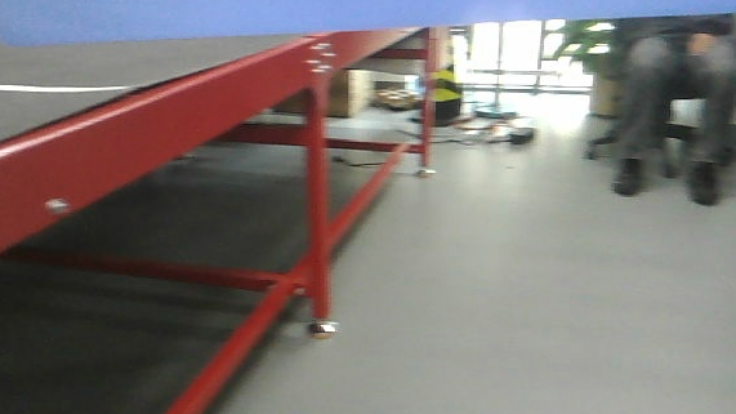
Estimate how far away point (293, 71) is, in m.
1.209
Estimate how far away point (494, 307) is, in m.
1.873
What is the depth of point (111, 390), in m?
1.561
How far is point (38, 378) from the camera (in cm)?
157.2
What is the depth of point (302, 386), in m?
1.544
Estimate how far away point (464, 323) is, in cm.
180.5
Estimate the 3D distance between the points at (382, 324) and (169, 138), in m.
1.070
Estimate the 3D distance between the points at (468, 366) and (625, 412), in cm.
37.6
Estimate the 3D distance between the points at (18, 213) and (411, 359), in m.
1.148
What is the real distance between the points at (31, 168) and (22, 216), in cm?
5.0
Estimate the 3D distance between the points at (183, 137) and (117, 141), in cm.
13.3
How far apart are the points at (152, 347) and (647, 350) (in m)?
1.324
